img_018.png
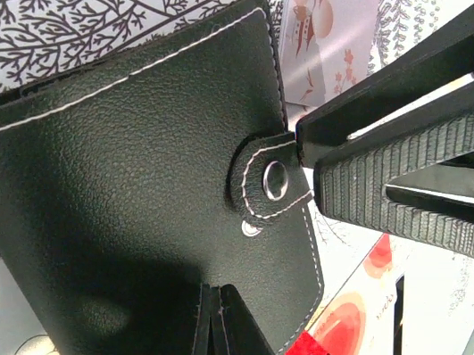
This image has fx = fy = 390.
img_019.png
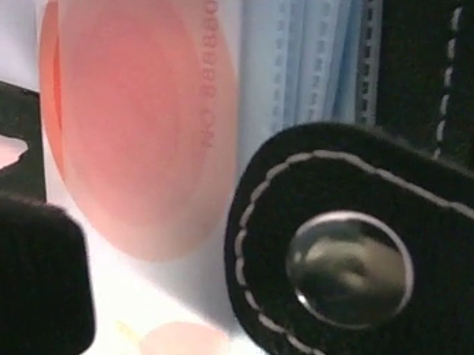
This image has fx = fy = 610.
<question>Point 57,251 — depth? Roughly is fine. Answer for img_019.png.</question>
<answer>6 cm.</answer>
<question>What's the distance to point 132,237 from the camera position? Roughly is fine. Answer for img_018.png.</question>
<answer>8 cm.</answer>
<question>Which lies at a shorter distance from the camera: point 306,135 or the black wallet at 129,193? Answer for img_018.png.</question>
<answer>The black wallet at 129,193.</answer>
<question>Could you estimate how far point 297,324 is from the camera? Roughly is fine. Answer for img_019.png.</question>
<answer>8 cm.</answer>
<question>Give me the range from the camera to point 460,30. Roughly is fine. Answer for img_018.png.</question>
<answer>11 cm.</answer>
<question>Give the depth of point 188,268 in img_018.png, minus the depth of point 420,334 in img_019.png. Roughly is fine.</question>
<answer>2 cm.</answer>
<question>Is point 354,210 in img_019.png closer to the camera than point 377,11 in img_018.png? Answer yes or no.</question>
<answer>Yes.</answer>
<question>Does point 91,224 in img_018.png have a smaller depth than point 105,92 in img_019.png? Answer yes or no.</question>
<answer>Yes.</answer>
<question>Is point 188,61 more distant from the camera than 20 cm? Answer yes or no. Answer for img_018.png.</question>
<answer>No.</answer>
